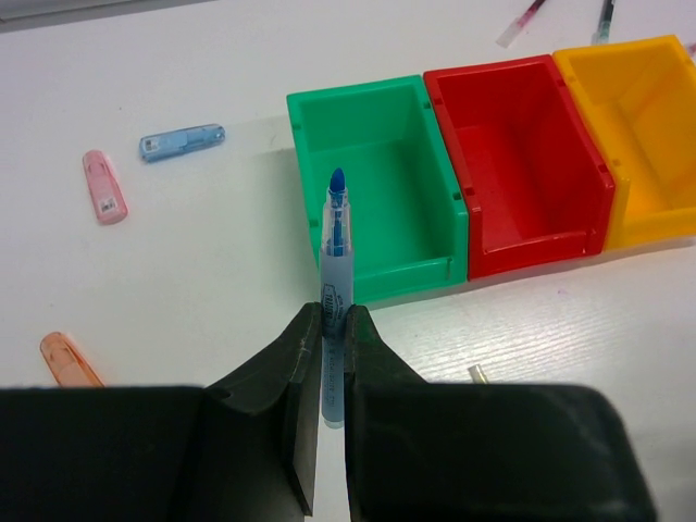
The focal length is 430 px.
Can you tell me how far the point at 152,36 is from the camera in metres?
0.49

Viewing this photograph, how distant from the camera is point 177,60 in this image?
0.47 meters

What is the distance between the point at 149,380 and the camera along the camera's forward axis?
354mm

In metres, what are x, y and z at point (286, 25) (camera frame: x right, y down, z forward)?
(-0.075, -0.281, 0.492)

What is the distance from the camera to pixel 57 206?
1.347 ft

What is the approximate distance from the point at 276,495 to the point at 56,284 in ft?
1.33

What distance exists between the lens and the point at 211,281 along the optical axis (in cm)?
38.4

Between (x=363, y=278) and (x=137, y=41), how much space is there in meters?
0.40

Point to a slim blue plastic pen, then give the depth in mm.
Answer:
[336,234], 126 mm

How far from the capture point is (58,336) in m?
0.36

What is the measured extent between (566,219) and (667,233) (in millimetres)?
81

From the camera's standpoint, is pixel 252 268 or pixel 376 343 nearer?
pixel 376 343

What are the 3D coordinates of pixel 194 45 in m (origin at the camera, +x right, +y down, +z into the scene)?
(-0.180, -0.254, 0.482)

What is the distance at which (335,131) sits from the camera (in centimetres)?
40.1

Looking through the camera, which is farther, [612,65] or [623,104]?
[623,104]

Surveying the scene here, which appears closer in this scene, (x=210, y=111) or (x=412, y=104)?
(x=412, y=104)

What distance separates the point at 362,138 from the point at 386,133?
24 mm

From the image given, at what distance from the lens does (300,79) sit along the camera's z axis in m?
0.46
